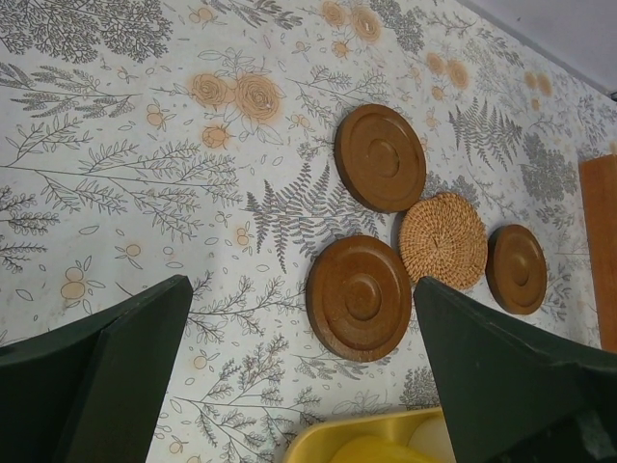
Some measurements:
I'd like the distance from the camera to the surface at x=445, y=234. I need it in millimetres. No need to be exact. In this image, the depth of the surface at x=445, y=234 is roughly 388 millimeters.
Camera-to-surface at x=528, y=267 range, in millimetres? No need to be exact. Along the camera's viewing axis, the surface at x=528, y=267 is 461 millimeters out.
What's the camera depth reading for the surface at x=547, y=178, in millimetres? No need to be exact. From the lens, the surface at x=547, y=178 is about 538 millimeters away.
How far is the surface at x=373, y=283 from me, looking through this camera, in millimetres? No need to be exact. The distance between the lens and the surface at x=373, y=283 is 337 millimeters.
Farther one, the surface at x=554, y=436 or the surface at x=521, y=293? Of the surface at x=554, y=436 and the surface at x=521, y=293, the more distant from the viewpoint is the surface at x=521, y=293.
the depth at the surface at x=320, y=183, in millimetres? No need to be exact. The surface at x=320, y=183 lies at roughly 335 millimeters from the camera.
